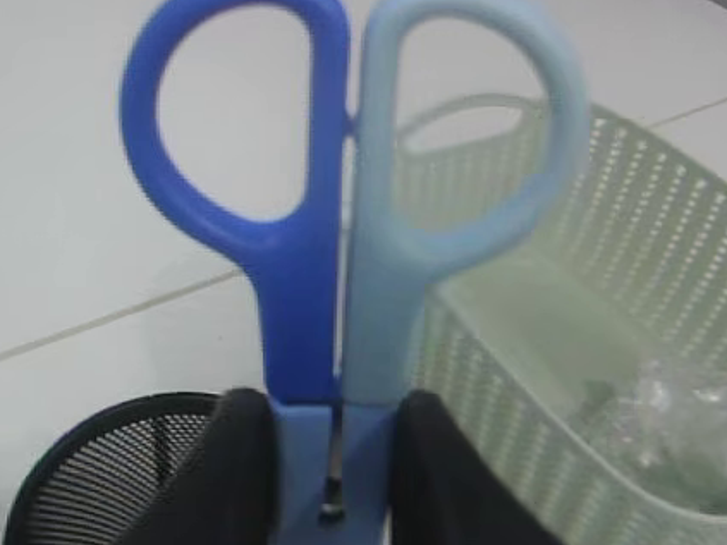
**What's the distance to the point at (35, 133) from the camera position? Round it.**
20 in.

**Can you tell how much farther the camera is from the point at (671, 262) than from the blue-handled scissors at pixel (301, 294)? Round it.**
12 in.

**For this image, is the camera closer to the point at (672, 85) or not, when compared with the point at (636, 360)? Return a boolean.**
False

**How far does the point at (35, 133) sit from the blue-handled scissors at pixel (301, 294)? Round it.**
18 in.

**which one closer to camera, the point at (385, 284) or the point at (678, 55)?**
The point at (385, 284).

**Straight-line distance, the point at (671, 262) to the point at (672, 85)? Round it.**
11 in.

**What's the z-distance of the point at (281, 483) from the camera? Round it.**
4 in.

